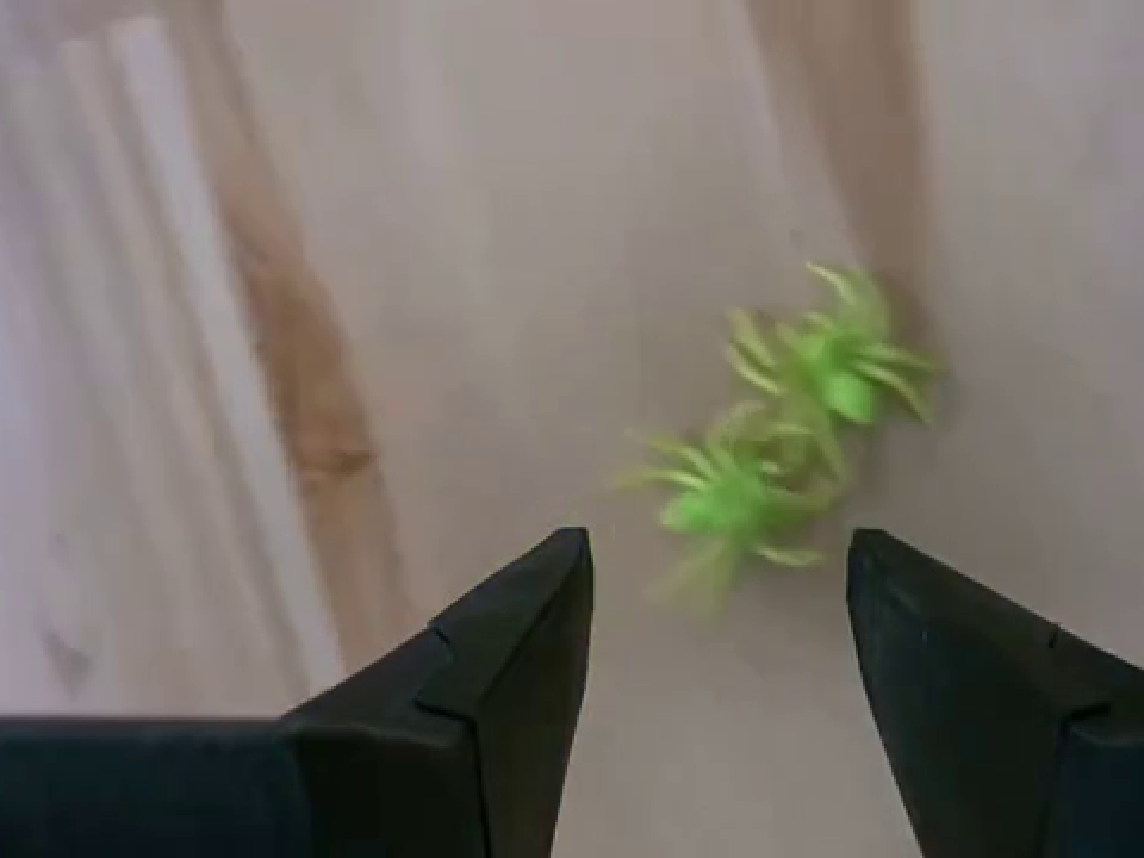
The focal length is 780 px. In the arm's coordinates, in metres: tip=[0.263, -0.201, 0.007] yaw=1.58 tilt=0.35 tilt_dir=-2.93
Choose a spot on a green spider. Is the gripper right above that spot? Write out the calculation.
Green spider: pixel (835, 358)
Where the gripper would land: (727, 548)
Gap right in the picture ≈ 0.018 m
Gap up in the picture ≈ 0.032 m
Picture right, in the arm's axes = (cos(yaw), sin(yaw)) = (cos(1.58), sin(1.58)) = (-0.009, 1.000)
Picture up, in the arm's axes = (-sin(yaw), cos(yaw)) = (-1.000, -0.009)
Move = gap right × picture right + gap up × picture up = 0.018 × (-0.009, 1.000) + 0.032 × (-1.000, -0.009) = (-0.032, 0.018) m
Target = tip + move = (0.263, -0.201) + (-0.032, 0.018) = (0.231, -0.183) m
Length of the move = √((-0.032)² + 0.018²) = 0.037 m
Lined up (within 0.02 m)? 0.037 ≥ 0.02, so no
